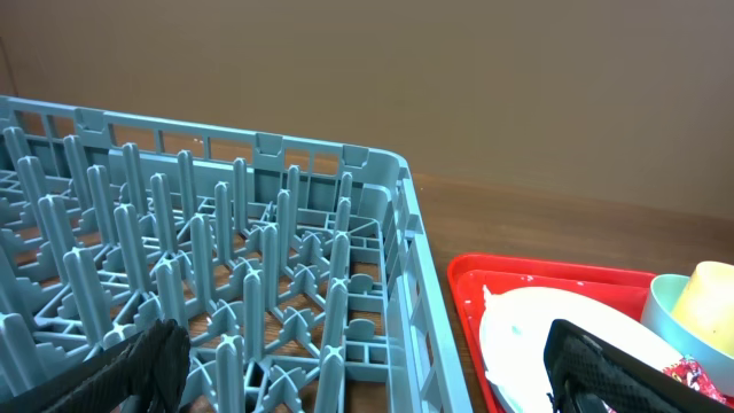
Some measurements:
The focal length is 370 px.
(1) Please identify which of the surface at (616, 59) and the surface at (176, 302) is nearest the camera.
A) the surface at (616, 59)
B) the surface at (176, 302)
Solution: B
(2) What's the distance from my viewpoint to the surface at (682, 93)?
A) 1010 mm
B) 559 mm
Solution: B
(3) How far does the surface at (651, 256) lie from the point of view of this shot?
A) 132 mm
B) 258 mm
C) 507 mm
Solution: C
